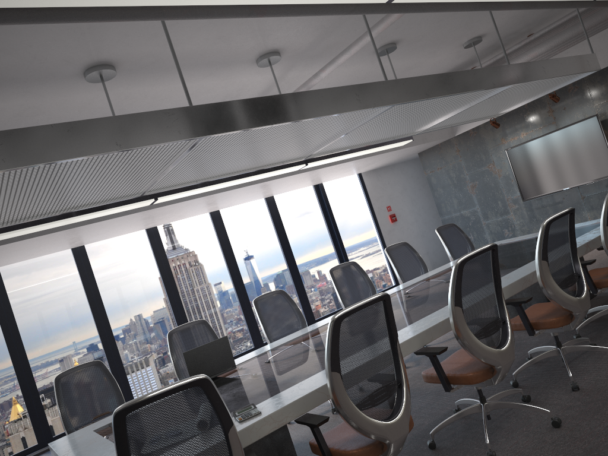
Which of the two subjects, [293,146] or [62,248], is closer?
[293,146]

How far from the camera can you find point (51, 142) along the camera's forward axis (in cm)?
261

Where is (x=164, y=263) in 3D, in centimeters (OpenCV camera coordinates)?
(-224, 58, 847)

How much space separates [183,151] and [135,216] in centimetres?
366

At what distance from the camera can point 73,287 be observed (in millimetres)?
7705

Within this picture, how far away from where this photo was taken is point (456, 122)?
631cm

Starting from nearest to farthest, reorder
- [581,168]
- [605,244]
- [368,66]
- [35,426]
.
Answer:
[605,244], [368,66], [35,426], [581,168]

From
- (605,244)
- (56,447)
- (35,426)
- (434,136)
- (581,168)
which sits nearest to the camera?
(56,447)

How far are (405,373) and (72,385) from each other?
2.85 m

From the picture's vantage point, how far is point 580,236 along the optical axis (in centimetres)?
497

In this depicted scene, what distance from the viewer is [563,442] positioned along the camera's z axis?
9.64ft

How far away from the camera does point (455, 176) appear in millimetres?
10153

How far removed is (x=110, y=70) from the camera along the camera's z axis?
4169 millimetres

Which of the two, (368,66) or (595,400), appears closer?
(595,400)

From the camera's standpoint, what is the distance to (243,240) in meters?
9.33

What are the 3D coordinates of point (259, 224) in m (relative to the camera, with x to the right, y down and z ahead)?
(-0.80, -0.06, 9.56)

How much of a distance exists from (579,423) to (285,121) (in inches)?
100

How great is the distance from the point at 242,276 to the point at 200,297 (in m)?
0.84

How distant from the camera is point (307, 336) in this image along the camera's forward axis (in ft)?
15.1

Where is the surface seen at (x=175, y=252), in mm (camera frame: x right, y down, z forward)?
(-2105, 394, 8621)

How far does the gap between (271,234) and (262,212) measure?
17.1 inches

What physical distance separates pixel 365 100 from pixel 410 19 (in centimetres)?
209

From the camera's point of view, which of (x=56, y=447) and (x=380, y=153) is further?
(x=380, y=153)
